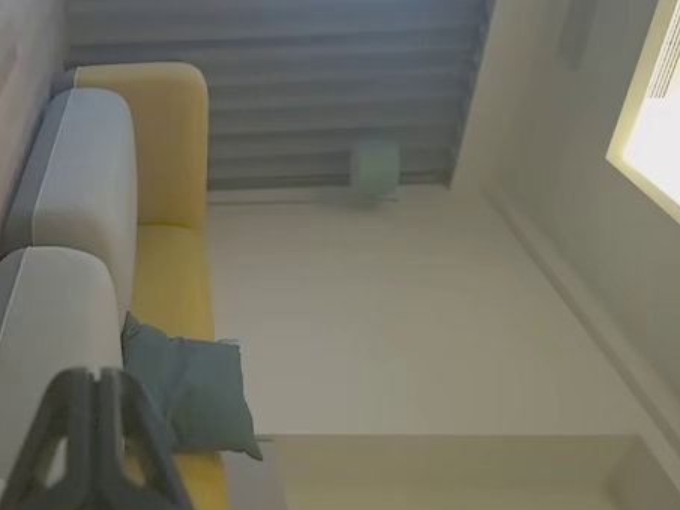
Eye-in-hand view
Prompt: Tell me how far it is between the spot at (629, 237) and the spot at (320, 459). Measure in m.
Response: That's roughly 1.604 metres.

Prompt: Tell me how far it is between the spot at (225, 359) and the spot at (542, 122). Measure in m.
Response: That's roughly 2.411 metres.

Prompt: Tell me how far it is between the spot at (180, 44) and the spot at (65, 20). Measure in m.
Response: That's roughly 0.590 metres.

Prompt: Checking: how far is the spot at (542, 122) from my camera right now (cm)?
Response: Maybe 406.1 centimetres.

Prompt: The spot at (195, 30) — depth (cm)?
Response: The camera is 358.6 centimetres from the spot at (195, 30).

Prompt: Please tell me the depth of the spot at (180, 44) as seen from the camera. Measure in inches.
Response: About 141.9 inches.

